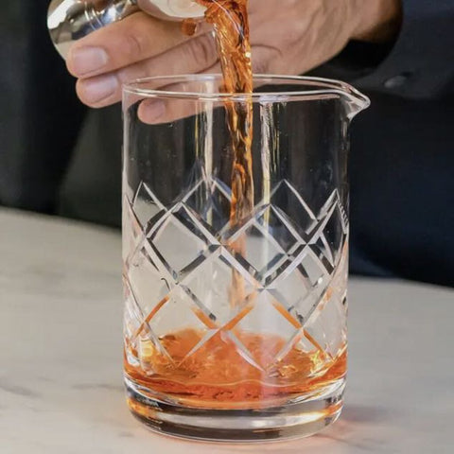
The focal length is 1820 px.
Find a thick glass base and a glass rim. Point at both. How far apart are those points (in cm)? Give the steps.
Thick glass base: at (238, 420), depth ≈ 74.2 cm
Glass rim: at (255, 96), depth ≈ 72.8 cm
Gap across the image ≈ 13.1 cm
Depth gap = 74.2 − 72.8 = 1.4 cm
Total distance = √(gap across the image² + depth gap²) = √(13.1² + 1.4²) = 13.2 cm
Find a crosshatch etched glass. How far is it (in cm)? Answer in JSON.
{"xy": [242, 274], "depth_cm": 74.5}
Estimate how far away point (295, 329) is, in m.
0.754
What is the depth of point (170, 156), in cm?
74.3
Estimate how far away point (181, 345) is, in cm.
75.5
